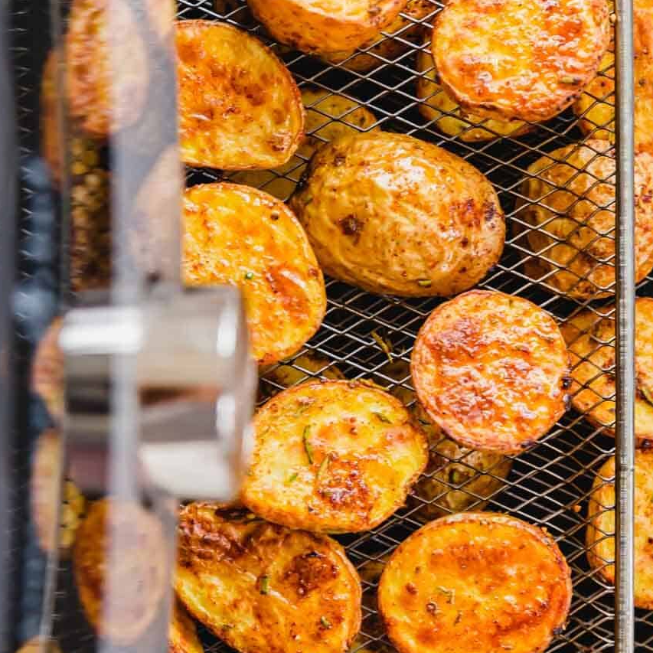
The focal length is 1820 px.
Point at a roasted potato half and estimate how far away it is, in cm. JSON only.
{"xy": [401, 215], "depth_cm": 43.8}
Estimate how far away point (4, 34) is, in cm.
32.9
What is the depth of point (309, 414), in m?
0.439
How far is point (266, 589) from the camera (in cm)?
44.4
